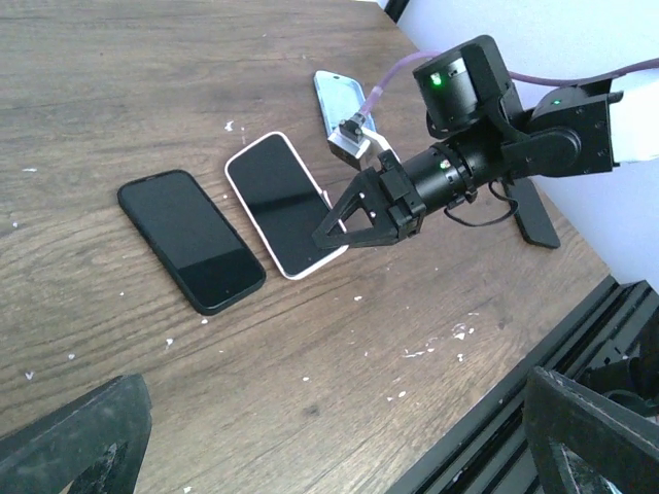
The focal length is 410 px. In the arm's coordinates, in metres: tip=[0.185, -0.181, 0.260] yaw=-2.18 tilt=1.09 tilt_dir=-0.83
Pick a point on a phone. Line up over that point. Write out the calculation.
Phone: at (209, 261)
Where the gripper would land: (199, 488)
Gap right in the image ≈ -0.024 m (measured in the arm's xy plane; from this camera angle, the point appears right of the landing spot)
Gap up in the image ≈ 0.178 m
Image right, in the arm's axes = (cos(yaw), sin(yaw)) = (cos(-2.18), sin(-2.18)) = (-0.572, -0.820)
Image up, in the arm's axes = (-sin(yaw), cos(yaw)) = (0.820, -0.572)
Move = gap right * image right + gap up * image up = -0.024 * (-0.572, -0.820) + 0.178 * (0.820, -0.572) = (0.160, -0.082) m
Target = tip + move = (0.185, -0.181) + (0.160, -0.082) = (0.345, -0.263) m
Distance to move = sqrt(0.160^2 + (-0.082)^2) = 0.180 m
Lined up already (within 0.02 m)? 0.180 >= 0.02, so no
